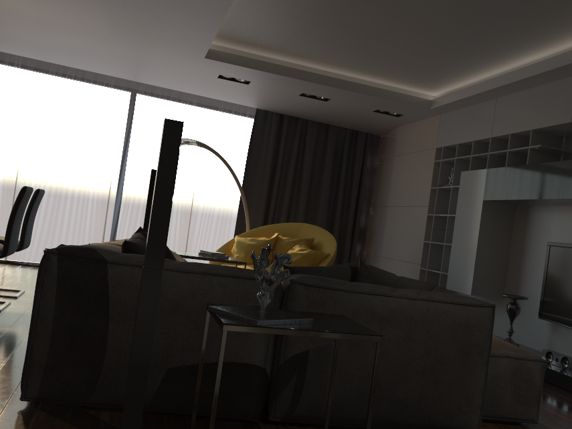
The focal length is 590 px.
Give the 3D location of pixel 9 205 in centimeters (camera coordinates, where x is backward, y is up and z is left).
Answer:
(-769, 11, 343)

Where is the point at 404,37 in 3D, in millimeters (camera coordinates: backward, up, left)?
(-5040, 1534, -1026)

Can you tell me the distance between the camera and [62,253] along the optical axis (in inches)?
105

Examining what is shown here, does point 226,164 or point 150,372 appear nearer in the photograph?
point 150,372

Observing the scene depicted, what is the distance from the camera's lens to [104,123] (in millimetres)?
8062

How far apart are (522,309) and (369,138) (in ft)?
13.5

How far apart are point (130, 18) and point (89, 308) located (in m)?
3.31

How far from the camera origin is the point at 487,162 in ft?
18.9

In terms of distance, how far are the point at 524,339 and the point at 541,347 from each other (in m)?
0.25

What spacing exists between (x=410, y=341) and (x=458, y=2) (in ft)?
8.67

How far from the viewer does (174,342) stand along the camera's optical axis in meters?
2.63

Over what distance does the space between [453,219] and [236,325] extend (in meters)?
4.81

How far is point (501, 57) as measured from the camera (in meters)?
5.13

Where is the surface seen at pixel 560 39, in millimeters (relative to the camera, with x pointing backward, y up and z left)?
(-4499, 1390, -2169)

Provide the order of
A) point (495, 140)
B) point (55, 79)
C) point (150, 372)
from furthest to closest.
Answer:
point (55, 79), point (495, 140), point (150, 372)

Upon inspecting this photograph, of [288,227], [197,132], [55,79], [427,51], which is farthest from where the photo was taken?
[197,132]

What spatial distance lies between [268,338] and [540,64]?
3.57 m

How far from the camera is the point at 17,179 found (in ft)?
25.3

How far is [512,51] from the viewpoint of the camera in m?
4.95

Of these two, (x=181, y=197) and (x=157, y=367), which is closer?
(x=157, y=367)

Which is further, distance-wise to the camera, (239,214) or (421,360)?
(239,214)

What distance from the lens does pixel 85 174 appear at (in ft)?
26.2

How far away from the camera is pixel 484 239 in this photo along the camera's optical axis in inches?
227
